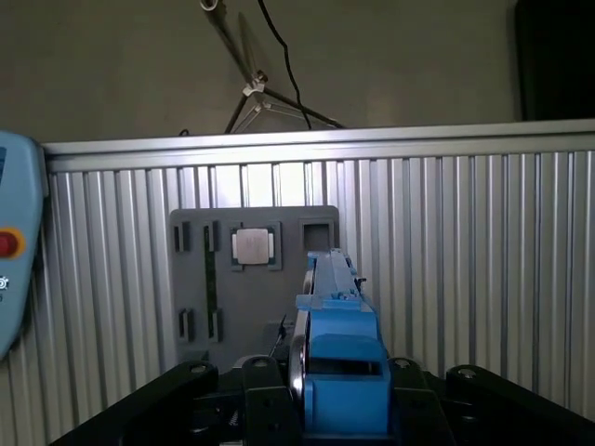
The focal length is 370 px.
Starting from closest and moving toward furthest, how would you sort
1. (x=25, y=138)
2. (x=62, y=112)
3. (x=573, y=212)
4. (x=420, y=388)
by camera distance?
1. (x=420, y=388)
2. (x=25, y=138)
3. (x=573, y=212)
4. (x=62, y=112)

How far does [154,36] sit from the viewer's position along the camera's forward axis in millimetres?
1234

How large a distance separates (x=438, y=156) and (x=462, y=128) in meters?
0.042

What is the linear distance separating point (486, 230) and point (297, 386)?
414 millimetres

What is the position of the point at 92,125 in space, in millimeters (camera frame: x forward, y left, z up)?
(1257, 704, 353)

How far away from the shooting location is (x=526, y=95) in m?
1.143

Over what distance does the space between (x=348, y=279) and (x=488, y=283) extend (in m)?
0.367

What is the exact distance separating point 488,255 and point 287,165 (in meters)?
0.268

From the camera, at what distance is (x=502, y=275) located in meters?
0.448

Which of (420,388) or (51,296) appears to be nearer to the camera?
(420,388)

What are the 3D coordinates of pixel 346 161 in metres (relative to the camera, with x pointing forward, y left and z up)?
(0.444, -0.060, 0.081)

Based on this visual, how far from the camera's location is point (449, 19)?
1.205m

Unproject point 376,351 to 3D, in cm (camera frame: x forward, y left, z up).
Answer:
(10.6, -2.3, -3.6)

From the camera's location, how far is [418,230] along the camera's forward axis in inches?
17.58

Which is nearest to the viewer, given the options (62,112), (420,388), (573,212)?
(420,388)

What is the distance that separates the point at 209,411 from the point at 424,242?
1.282ft

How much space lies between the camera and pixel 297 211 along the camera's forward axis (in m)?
0.442

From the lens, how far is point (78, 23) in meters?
1.243

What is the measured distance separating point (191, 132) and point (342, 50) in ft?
1.877

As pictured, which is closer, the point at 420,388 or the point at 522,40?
the point at 420,388

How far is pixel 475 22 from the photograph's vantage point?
3.949 ft

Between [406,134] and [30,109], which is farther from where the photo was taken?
[30,109]

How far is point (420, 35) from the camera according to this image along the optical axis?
1.208 m
